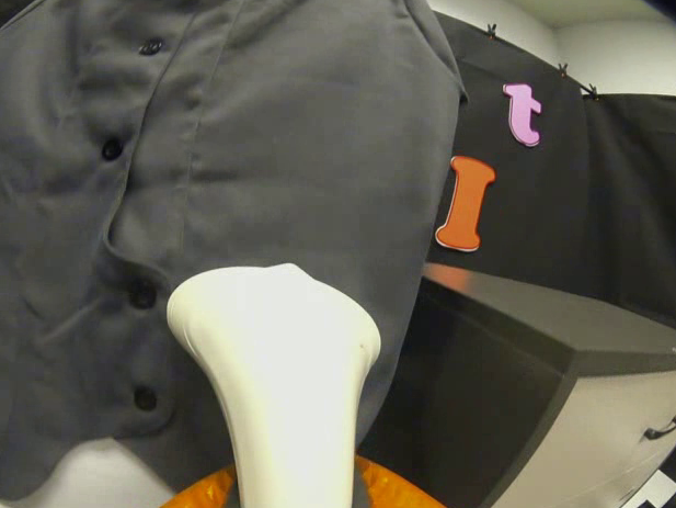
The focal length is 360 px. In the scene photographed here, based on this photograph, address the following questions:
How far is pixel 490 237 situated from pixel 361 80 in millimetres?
982

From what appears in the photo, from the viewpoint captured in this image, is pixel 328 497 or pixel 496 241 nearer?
pixel 328 497

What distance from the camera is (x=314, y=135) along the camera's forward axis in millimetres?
221

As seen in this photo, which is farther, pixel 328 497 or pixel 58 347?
pixel 58 347

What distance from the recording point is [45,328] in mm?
174

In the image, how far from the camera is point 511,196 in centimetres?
109.6

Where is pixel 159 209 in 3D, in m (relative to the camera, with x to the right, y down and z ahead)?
(-0.100, -0.033, 0.188)

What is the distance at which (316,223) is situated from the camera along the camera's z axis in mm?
216

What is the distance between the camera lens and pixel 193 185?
0.194 meters

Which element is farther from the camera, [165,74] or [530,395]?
[165,74]

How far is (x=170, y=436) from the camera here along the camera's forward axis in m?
0.192

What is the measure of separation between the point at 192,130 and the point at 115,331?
14.8 cm

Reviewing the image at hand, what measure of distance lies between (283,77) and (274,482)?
0.251 meters

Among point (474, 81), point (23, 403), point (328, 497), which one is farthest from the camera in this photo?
point (474, 81)

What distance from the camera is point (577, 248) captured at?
118.7 cm

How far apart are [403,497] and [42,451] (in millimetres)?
263

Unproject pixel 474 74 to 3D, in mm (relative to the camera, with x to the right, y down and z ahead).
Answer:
(480, -734, 1028)

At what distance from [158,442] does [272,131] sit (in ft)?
0.820

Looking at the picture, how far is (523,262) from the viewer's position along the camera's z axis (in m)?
1.140

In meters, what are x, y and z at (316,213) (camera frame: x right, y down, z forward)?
(-0.013, -0.029, 0.217)

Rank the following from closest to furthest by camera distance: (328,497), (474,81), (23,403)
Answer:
1. (328,497)
2. (23,403)
3. (474,81)

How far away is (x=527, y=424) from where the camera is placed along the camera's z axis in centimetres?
15.8

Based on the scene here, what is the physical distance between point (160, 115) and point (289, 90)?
83mm
